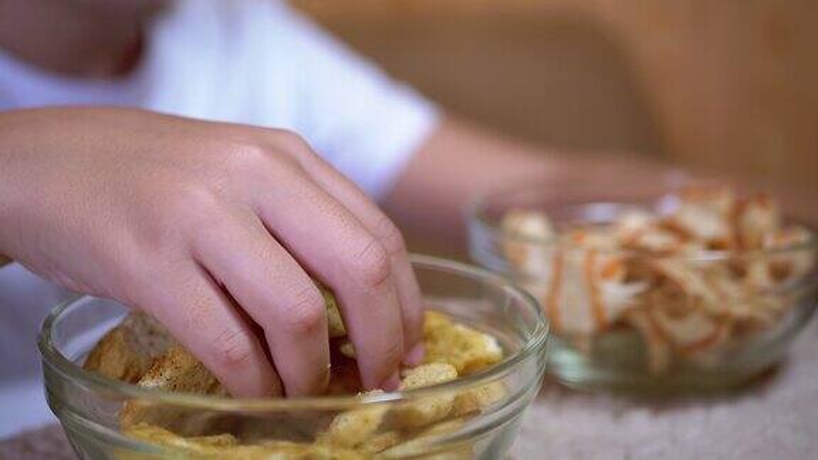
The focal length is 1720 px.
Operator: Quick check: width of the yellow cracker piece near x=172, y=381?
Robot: 2.9 centimeters
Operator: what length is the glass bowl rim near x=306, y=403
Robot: 14.1 centimeters
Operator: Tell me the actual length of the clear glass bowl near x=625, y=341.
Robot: 12.4 centimeters
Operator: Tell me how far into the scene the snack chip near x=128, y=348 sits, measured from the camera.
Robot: 51.9 centimeters
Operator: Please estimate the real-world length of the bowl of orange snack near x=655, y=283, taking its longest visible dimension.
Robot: 13.0 centimeters
